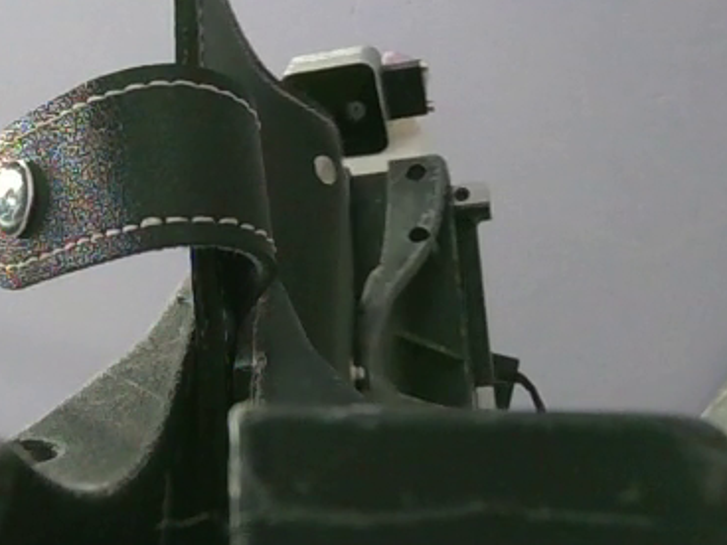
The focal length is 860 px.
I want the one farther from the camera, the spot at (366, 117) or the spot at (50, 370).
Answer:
The spot at (50, 370).
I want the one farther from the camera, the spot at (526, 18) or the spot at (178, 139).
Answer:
The spot at (526, 18).
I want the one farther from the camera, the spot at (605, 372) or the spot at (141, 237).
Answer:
The spot at (605, 372).
